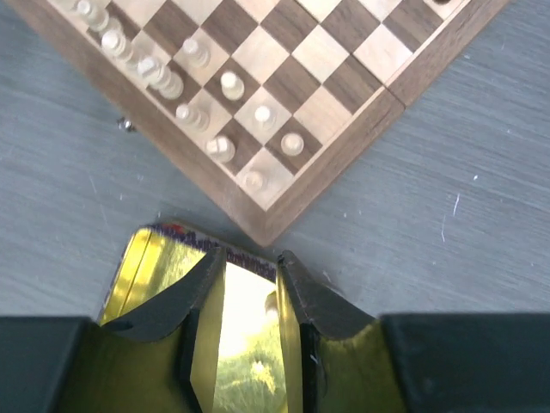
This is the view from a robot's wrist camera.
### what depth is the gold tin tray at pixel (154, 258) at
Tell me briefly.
Around 29.7 cm.

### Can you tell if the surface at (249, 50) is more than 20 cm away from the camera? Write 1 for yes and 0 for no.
1

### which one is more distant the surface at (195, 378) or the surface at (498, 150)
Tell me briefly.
That's the surface at (498, 150).

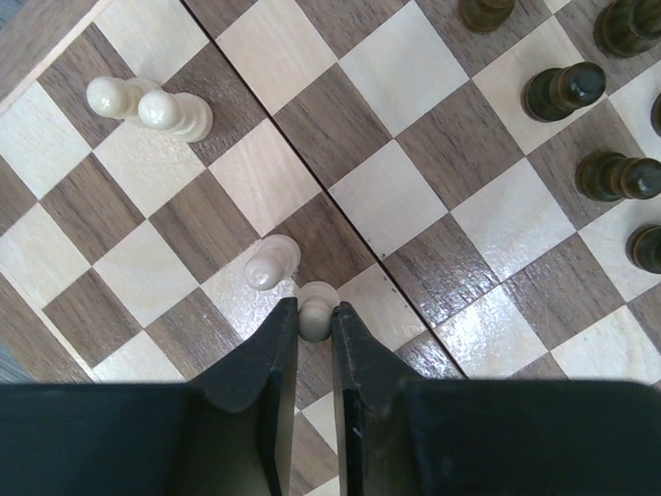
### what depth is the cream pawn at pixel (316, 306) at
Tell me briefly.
Around 13.7 cm.

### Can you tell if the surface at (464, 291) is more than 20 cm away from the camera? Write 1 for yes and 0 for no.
0

